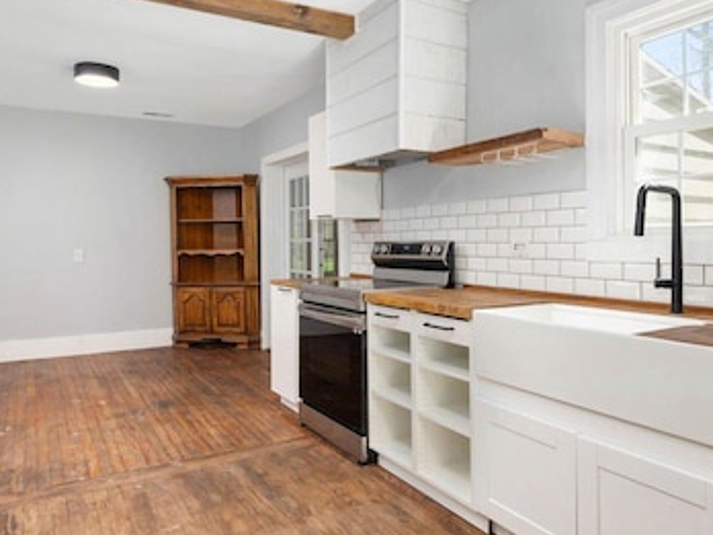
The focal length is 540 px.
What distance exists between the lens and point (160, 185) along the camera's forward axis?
19.6 feet

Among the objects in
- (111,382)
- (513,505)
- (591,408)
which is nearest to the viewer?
(591,408)

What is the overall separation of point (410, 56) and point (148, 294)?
13.9 feet

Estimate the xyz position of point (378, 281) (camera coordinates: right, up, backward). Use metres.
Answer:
(0.14, -0.09, -3.69)

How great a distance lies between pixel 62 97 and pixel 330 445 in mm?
4154

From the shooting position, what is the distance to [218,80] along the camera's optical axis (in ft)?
15.0

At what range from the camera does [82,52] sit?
3.78 m

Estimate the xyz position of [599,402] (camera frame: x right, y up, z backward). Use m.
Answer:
(0.75, -0.42, -1.75)

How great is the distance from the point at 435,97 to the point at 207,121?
377 cm

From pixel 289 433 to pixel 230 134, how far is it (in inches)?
165

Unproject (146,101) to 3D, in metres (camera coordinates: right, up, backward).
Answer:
(-2.10, 1.66, -5.13)

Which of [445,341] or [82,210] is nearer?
[445,341]

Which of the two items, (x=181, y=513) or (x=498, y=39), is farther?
(x=498, y=39)

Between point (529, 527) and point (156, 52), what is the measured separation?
12.4 ft

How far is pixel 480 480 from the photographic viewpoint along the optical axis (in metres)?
2.24

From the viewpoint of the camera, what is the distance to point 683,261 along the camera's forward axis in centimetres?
221

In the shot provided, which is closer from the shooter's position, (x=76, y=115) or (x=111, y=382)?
(x=111, y=382)

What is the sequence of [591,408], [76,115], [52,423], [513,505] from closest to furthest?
1. [591,408]
2. [513,505]
3. [52,423]
4. [76,115]

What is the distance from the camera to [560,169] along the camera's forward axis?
106 inches

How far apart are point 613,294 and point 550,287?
1.08 ft

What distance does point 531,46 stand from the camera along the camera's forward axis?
283 centimetres

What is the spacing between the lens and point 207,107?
546 centimetres

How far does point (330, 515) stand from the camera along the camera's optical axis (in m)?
2.40
